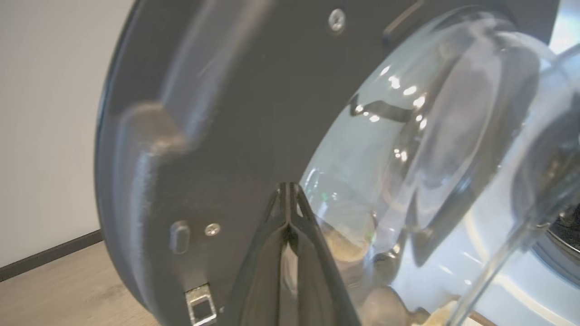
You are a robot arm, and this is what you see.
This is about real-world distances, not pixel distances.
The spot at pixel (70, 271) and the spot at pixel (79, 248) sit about 2.5 in from each other.
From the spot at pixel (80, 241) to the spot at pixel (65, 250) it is 1.7 in.
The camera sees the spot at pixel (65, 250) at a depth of 22.9 in.
